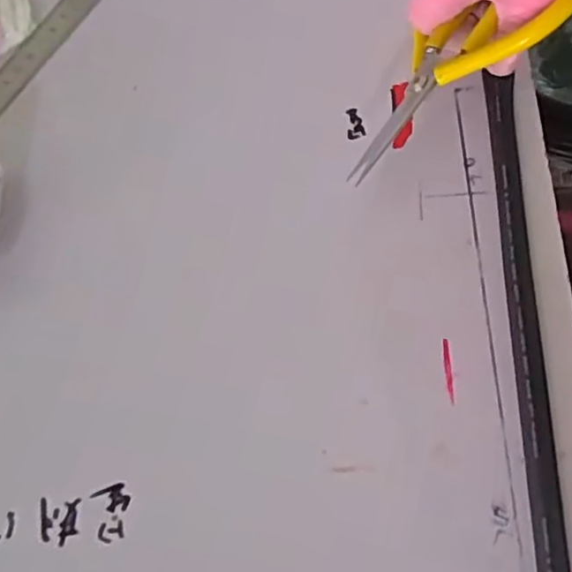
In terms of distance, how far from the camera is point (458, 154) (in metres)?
0.324

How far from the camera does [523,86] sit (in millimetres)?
313

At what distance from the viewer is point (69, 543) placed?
1.123ft

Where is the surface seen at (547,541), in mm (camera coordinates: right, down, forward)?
(114, 108, 285)

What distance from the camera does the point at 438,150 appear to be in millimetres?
327

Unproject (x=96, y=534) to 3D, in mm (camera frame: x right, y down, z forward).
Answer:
(-82, 109, 341)

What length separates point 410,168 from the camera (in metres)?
0.328

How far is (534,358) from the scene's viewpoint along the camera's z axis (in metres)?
0.295

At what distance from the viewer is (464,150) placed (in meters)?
0.324

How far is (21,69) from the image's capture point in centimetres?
38.3

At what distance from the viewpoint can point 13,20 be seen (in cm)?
38.3
